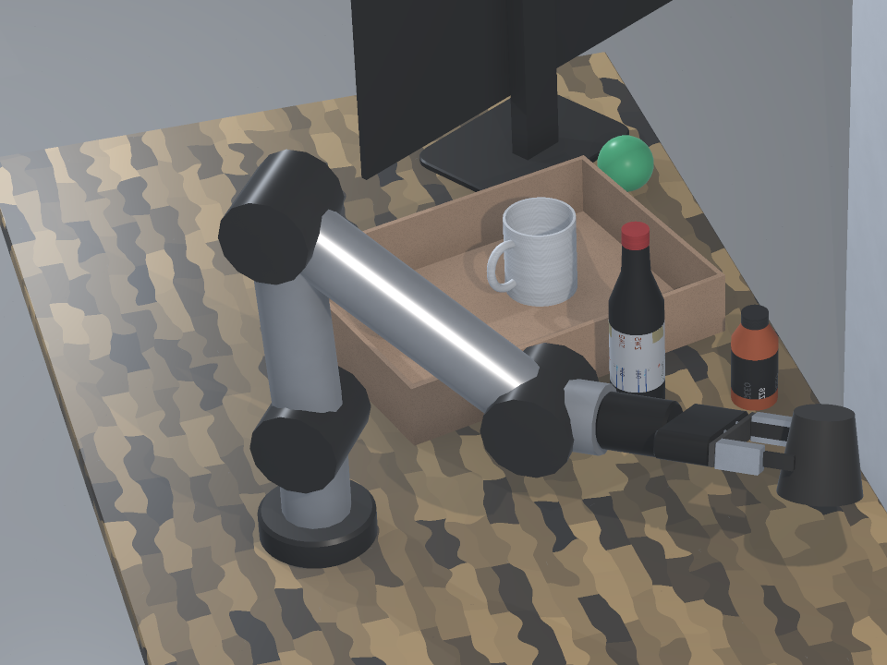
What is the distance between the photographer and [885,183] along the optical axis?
4958mm

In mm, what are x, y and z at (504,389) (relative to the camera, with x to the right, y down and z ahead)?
(61, 57, 3882)

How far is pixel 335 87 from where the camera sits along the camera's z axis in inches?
243.12

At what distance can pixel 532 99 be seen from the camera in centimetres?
462.1

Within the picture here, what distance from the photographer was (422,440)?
421.3 cm

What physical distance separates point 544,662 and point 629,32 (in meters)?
2.522

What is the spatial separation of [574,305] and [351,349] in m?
0.286

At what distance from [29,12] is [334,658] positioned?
8.846 feet

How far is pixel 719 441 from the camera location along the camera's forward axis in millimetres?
3791

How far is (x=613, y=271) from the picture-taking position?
4.469 metres

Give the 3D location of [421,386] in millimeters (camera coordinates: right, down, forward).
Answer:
(-23, 58, 4174)

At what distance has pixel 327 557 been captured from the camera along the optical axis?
13.217 ft

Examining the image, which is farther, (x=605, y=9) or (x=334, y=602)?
(x=605, y=9)

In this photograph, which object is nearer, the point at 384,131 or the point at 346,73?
the point at 384,131

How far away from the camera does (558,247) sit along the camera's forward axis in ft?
14.358

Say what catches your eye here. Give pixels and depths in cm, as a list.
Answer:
- cup [822,457]: 377.5 cm

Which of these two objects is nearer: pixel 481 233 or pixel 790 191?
pixel 481 233

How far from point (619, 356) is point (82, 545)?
4.127 ft
